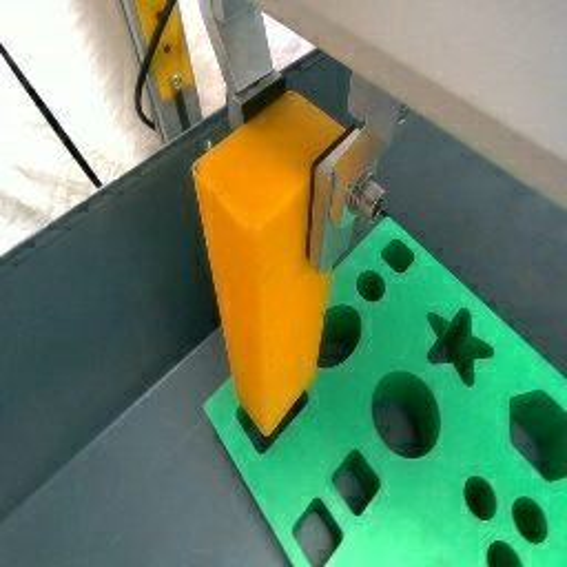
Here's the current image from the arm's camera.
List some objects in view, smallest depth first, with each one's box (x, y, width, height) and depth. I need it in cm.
- green shape sorting board: [206, 219, 361, 348]; 29.1 cm
- gray bin: [0, 53, 567, 514]; 30.0 cm

